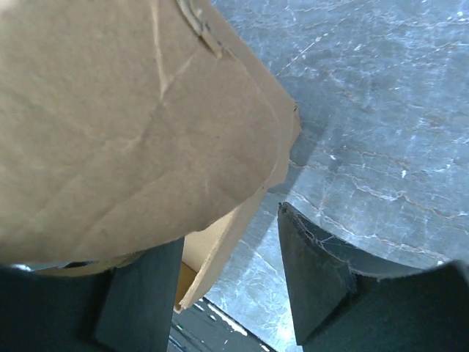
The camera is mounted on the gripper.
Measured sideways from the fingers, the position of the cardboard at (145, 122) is 0.6 inches left.
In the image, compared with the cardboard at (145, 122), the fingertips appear lower.
